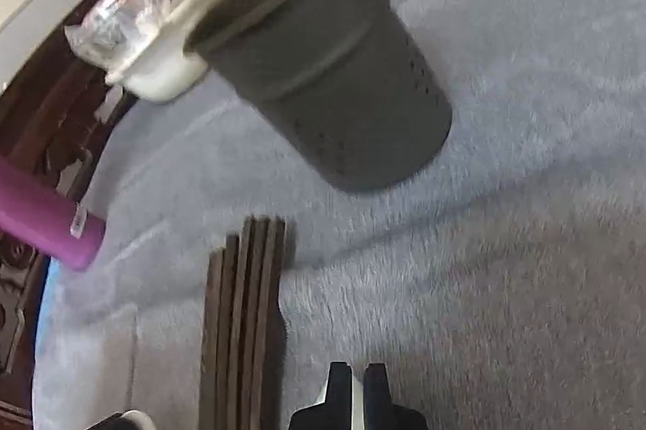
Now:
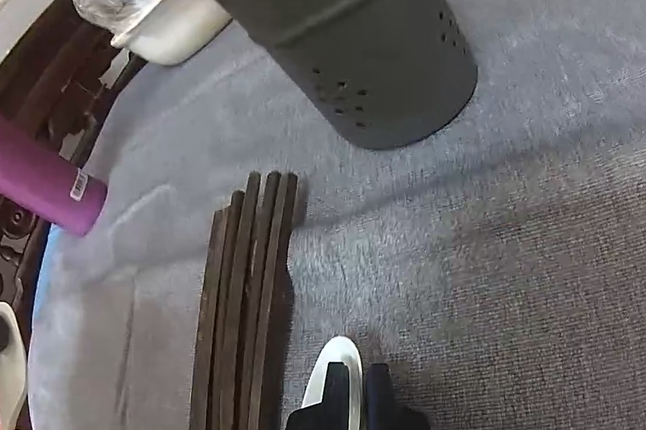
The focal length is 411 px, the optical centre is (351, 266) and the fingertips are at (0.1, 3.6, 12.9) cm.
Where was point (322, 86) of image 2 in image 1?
[305, 138]
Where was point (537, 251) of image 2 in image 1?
[505, 288]
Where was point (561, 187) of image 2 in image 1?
[527, 225]
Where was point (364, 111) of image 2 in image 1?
[344, 160]
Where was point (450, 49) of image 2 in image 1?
[423, 96]
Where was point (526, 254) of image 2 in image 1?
[494, 291]
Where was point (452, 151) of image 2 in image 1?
[427, 194]
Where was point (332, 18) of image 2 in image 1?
[312, 79]
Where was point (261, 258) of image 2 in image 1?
[254, 299]
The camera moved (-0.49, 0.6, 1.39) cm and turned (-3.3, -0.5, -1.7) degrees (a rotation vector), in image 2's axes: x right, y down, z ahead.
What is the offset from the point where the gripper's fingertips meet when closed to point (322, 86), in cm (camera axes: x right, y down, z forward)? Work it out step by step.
In image 1: (305, 138)
Lens distortion: too large to triangulate
Depth ≈ 14.1 cm
Right of the camera ≈ -1.1 cm
Down from the camera ≈ -6.7 cm
Offset = (right, down, depth) − fingertips = (-1.1, -6.7, 14.1) − (0.1, 3.6, 12.9) = (-1.2, -10.3, 1.2) cm
Between the fingers? no
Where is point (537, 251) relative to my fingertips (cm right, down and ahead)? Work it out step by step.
In image 1: (505, 288)
Lens distortion: too large to triangulate
Depth ≈ 11.8 cm
Right of the camera ≈ 5.8 cm
Down from the camera ≈ -0.5 cm
Offset = (right, down, depth) − fingertips = (5.8, -0.5, 11.8) − (0.1, 3.6, 12.9) = (5.7, -4.1, -1.1) cm
Between the fingers? no
